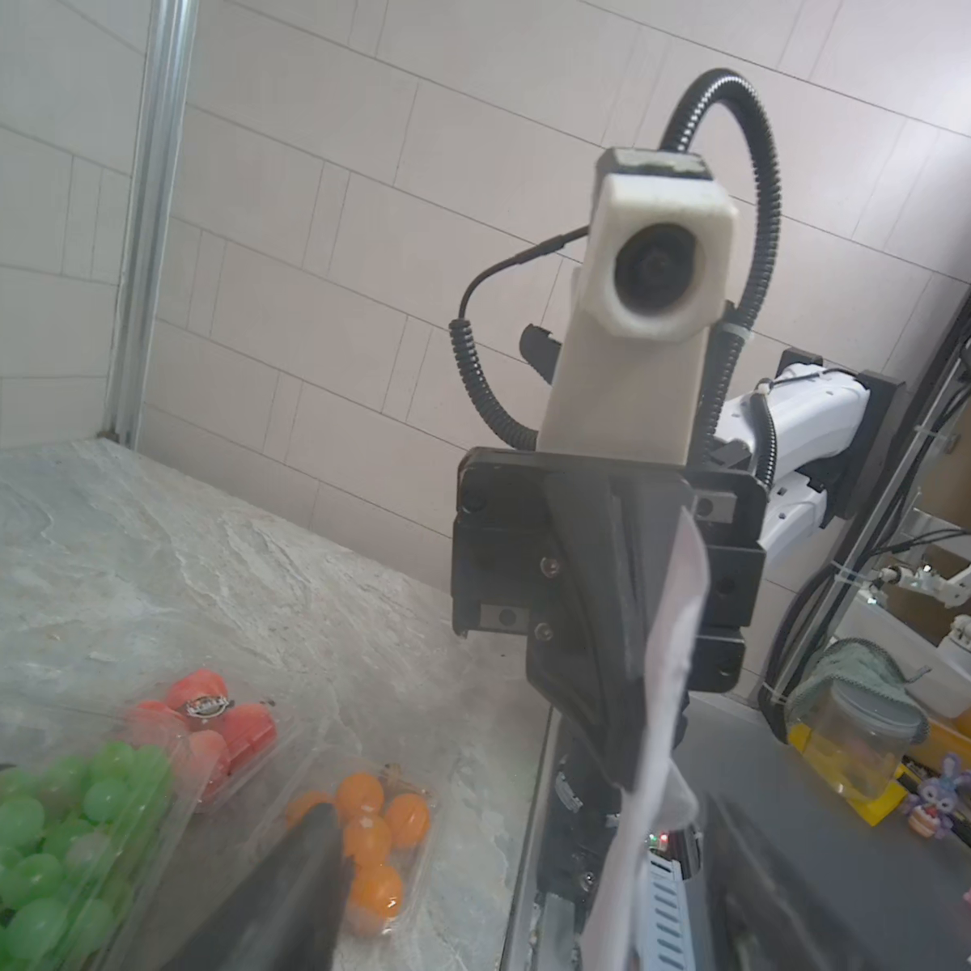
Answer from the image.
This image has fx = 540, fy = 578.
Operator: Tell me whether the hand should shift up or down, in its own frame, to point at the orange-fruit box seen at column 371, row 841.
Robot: down
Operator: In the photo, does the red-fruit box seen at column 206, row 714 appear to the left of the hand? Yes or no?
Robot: yes
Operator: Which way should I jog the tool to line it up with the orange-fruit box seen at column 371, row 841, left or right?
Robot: left
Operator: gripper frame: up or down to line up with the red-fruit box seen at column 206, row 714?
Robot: down
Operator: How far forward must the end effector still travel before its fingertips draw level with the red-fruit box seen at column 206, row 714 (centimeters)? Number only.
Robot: 20
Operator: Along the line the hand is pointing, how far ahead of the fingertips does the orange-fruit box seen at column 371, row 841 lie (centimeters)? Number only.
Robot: 15
